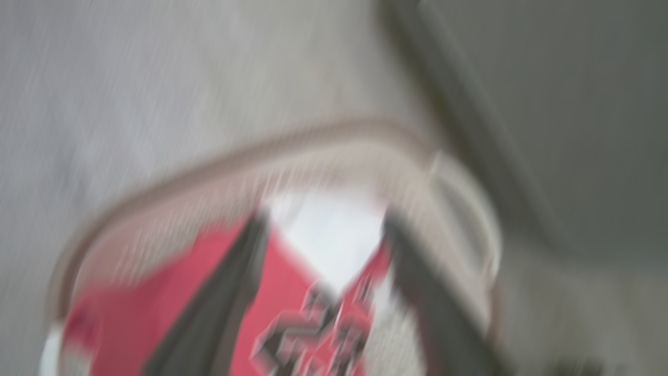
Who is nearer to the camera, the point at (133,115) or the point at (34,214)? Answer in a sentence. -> That would be the point at (34,214).
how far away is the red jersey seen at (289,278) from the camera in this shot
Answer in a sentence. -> The depth is 9.7 in.
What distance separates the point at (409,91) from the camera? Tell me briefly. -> Close to 18.7 in.
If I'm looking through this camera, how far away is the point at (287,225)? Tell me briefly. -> Approximately 10.0 in.
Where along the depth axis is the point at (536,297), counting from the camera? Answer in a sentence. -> It's roughly 18.1 in from the lens.
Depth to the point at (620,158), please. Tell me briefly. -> Approximately 10.1 in.
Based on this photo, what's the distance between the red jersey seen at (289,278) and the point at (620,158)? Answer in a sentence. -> That's roughly 12.8 in.
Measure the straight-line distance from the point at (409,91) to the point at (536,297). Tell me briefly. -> Approximately 15.7 in.
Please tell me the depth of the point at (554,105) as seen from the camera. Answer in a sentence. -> That's 11.2 in.
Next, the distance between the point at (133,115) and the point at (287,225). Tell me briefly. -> Best guess: 9.4 in.
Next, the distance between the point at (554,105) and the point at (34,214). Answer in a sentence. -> It's about 21.3 in.
